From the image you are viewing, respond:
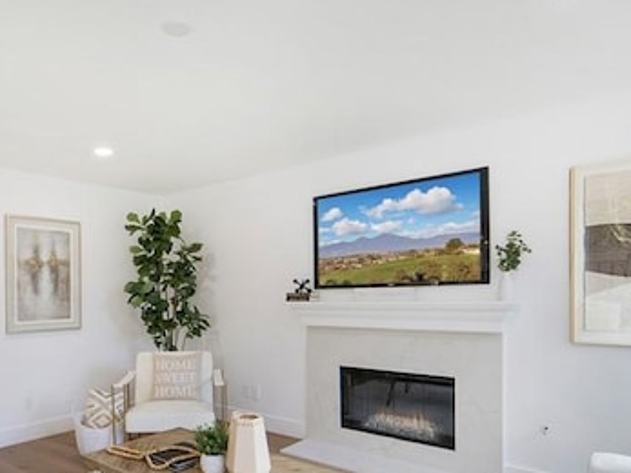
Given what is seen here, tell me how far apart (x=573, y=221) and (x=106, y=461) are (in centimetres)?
301

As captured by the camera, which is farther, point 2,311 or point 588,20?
point 2,311

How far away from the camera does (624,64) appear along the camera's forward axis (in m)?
2.94

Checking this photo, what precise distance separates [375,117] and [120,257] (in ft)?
9.52

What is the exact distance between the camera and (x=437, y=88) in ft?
9.94

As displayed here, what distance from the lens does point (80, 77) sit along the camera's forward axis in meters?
2.43

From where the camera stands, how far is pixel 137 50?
2.23 metres

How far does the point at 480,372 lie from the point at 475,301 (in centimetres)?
48

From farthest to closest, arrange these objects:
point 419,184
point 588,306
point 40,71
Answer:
point 419,184 → point 588,306 → point 40,71

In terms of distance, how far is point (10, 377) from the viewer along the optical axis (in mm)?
3691

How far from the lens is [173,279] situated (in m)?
4.65

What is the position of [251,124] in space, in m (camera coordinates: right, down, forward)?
(-0.45, -0.73, 3.35)

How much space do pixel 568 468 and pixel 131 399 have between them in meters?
3.18

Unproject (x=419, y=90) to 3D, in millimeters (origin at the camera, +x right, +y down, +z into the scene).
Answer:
(526, -789, 3033)

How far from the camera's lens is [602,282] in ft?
10.7

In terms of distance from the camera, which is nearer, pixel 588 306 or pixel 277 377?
pixel 588 306

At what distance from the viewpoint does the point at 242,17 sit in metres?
2.09

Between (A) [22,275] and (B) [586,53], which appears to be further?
(A) [22,275]

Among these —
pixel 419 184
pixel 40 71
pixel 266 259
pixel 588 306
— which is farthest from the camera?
pixel 266 259

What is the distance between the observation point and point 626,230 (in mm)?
3248

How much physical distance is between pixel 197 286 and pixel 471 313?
2.68m

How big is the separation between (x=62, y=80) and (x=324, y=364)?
2.90 m

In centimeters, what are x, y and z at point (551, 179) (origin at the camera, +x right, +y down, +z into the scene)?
(139, -32, 348)
